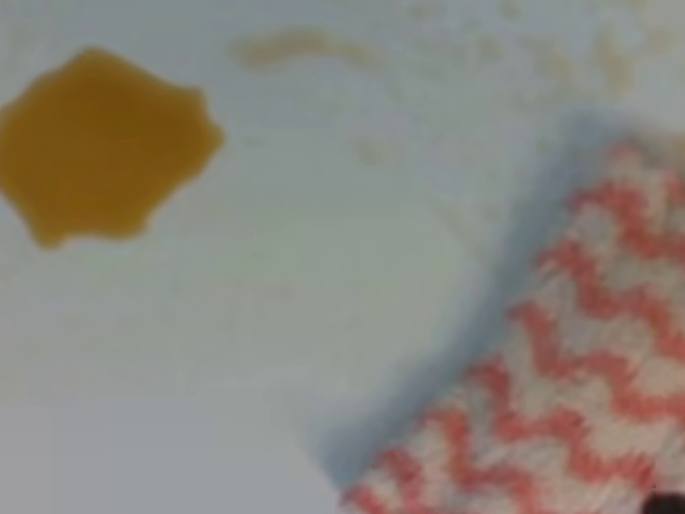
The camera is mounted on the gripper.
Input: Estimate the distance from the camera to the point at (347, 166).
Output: Roughly 25.4 cm from the viewpoint.
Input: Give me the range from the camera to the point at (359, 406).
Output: 24.3 cm from the camera.
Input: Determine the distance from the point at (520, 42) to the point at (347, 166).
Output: approx 6.1 cm
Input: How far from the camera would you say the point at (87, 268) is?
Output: It's roughly 27.2 cm from the lens.
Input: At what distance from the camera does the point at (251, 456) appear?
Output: Estimated at 24.8 cm.
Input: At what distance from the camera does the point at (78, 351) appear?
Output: I'd estimate 26.7 cm.
